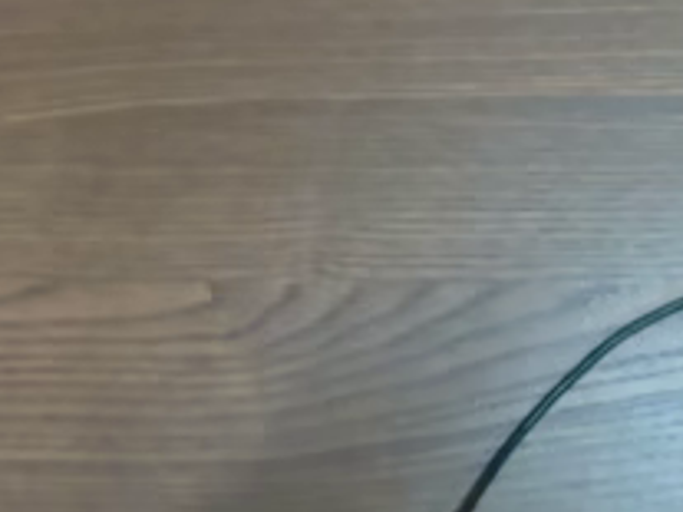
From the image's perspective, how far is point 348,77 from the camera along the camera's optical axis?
1.725ft

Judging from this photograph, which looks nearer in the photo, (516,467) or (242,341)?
(516,467)

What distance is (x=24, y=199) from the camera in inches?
21.04

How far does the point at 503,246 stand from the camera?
493mm

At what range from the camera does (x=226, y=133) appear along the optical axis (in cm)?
52.8

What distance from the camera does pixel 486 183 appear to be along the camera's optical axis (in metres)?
0.50

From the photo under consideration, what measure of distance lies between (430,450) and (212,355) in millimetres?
109

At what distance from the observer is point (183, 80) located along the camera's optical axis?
0.54 meters

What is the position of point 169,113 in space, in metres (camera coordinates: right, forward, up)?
(-0.080, 0.535, 0.067)

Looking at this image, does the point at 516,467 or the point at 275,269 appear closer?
the point at 516,467

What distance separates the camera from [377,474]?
47.5 centimetres

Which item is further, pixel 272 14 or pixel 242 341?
pixel 272 14

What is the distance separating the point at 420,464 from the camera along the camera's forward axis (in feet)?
1.55

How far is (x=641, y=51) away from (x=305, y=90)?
0.535 feet

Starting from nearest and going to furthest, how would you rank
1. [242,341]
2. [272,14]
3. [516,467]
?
1. [516,467]
2. [242,341]
3. [272,14]

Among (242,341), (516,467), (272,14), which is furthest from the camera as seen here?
(272,14)

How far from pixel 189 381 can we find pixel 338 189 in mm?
112

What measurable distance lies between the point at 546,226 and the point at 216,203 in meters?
0.16

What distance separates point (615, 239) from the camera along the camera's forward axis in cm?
48.6

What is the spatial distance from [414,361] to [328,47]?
0.525 ft

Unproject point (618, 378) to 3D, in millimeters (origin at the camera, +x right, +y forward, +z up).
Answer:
(125, 470, -55)

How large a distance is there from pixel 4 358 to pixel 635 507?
0.967 ft

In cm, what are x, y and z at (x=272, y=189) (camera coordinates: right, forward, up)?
(-3.1, 51.7, 3.1)
